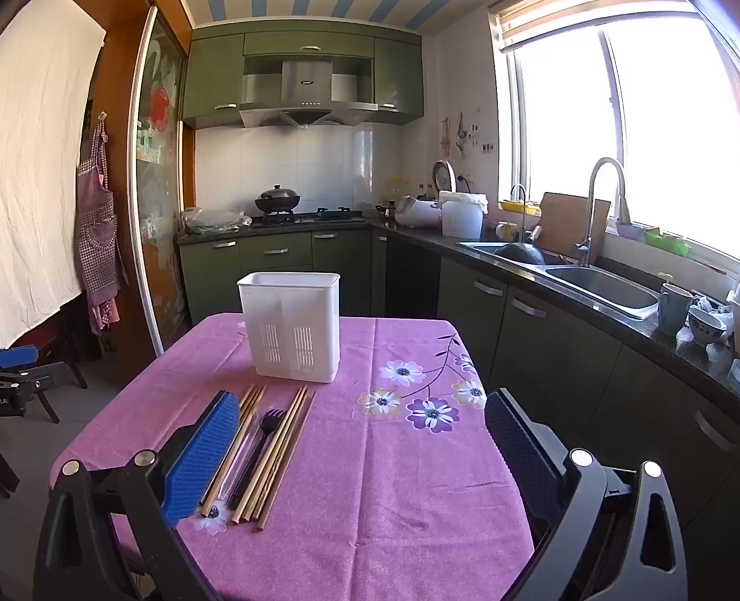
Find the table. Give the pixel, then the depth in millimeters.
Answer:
(410, 527), 225 millimeters

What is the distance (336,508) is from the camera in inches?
9.69

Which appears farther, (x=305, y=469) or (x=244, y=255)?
(x=244, y=255)

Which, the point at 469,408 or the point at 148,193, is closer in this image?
the point at 469,408

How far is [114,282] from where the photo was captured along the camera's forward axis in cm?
106.1

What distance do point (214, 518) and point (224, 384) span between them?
24.9cm

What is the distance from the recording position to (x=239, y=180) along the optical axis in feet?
6.872

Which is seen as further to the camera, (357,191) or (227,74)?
(357,191)

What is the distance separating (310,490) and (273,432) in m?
0.104

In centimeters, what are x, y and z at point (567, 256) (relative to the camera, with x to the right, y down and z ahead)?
(82.8, -19.2, 106.1)

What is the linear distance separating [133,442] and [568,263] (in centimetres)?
131.2

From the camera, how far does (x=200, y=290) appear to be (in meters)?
1.774

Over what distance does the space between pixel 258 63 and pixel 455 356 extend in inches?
92.74

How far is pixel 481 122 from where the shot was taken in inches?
60.75

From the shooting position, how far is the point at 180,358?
1.624 feet

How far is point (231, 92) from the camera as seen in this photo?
1.538 metres

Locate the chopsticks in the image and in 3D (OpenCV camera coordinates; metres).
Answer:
[283,457], at (-0.099, 0.181, 0.305)

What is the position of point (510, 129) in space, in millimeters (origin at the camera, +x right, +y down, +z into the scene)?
(832, -1007, 1435)

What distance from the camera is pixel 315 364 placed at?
439 millimetres
